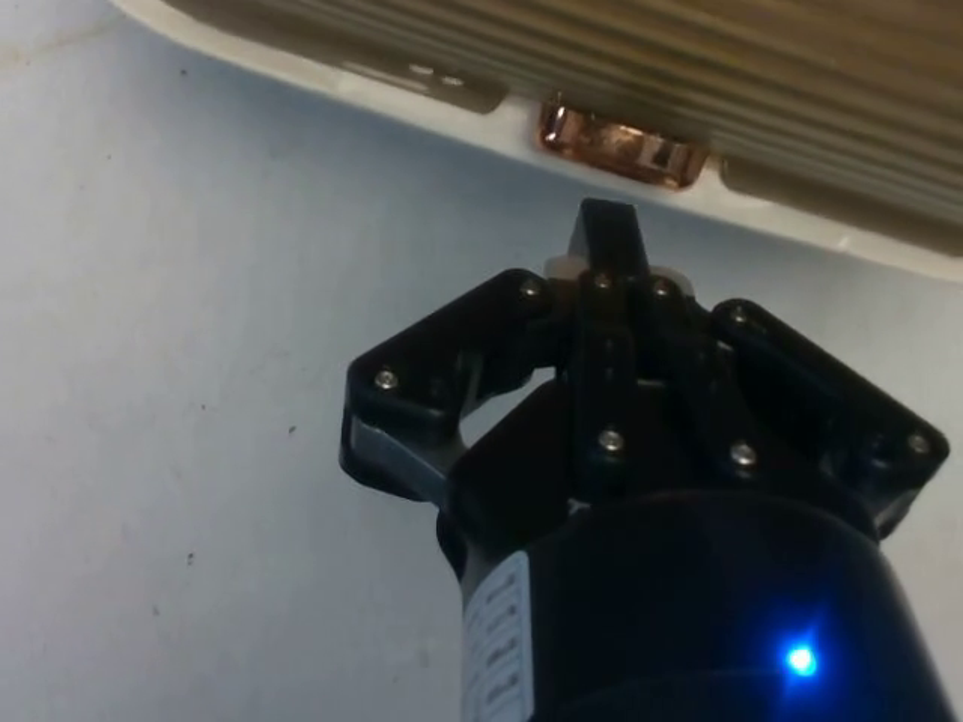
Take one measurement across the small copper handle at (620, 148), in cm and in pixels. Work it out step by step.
Actual span ≈ 1.3 cm
Endpoints: (613, 174), (627, 125)
Span in pixels = √((627 − 613)² + (174 − 125)²) = 51 px
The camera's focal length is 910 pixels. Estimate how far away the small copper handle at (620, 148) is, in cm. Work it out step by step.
Distance = focal length × actual span ÷ span in pixels = 910 × 1.3 ÷ 51 = 23.2 cm
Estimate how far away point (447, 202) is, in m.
0.38
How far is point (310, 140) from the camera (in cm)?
37.3
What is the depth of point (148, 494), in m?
0.42
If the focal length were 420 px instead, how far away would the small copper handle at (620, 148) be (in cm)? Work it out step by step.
Distance = focal length × actual span ÷ span in pixels = 420 × 1.3 ÷ 51 = 10.7 cm
